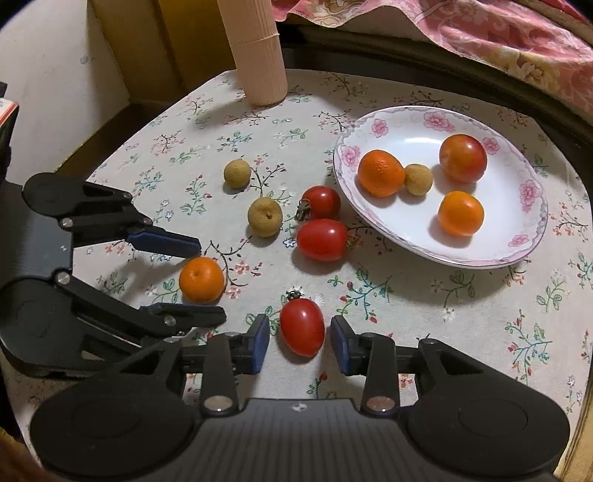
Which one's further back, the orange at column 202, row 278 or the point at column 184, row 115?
point at column 184, row 115
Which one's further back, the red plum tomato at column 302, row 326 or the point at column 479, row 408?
red plum tomato at column 302, row 326
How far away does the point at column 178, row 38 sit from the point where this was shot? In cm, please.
47.4
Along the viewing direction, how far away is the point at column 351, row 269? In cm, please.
18.6
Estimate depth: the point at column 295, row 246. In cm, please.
20.2
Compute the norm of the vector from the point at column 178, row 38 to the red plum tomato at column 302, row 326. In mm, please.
729
